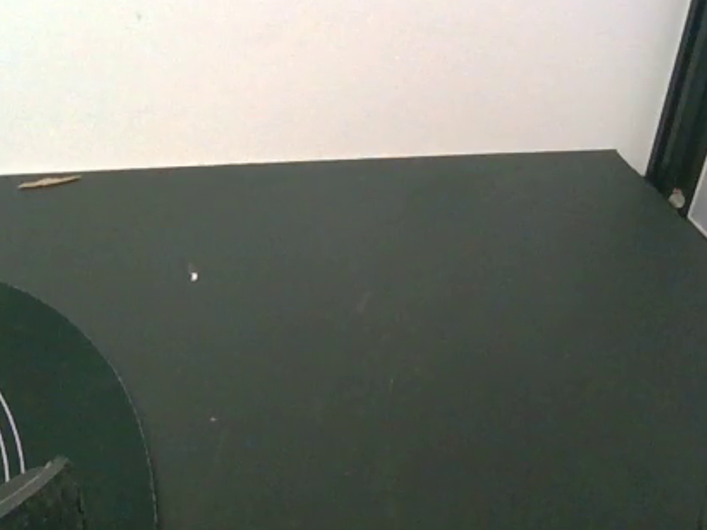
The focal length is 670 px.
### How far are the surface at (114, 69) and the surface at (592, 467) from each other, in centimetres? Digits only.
38.3

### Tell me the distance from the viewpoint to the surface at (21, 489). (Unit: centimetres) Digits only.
8.3

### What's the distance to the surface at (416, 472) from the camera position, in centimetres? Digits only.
26.7

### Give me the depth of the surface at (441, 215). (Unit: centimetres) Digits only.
43.7

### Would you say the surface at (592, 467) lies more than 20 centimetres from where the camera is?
yes

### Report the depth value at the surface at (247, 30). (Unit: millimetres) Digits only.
448

